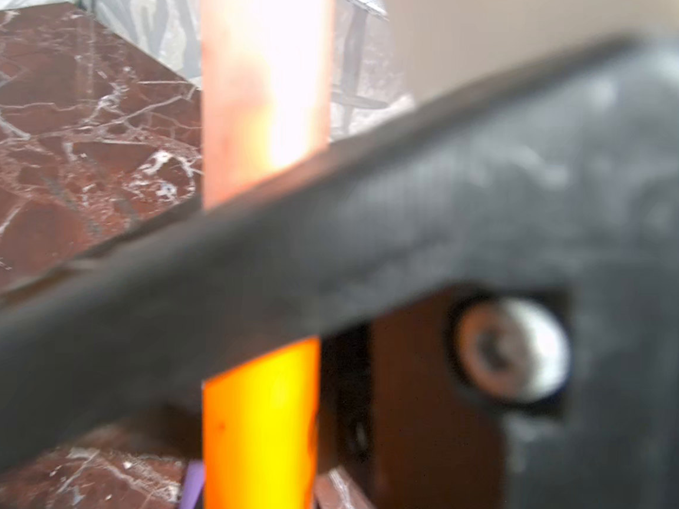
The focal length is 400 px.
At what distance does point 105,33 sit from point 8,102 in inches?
9.52

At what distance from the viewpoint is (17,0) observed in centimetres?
53.3

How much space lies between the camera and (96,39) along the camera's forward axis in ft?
1.770

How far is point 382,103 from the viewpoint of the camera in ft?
1.980

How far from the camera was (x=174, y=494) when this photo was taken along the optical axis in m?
0.238

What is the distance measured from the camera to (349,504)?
0.294 meters

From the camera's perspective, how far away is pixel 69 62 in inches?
18.73

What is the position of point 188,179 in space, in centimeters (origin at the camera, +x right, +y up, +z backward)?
(-17.7, 8.2, -44.1)

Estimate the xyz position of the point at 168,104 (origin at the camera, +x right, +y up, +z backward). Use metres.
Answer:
(-0.237, 0.193, -0.518)

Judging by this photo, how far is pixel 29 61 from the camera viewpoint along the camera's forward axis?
440 mm

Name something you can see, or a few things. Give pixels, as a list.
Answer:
- pen cap (263, 58)
- orange pen (257, 456)

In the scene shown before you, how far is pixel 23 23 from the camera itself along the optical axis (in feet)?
1.584
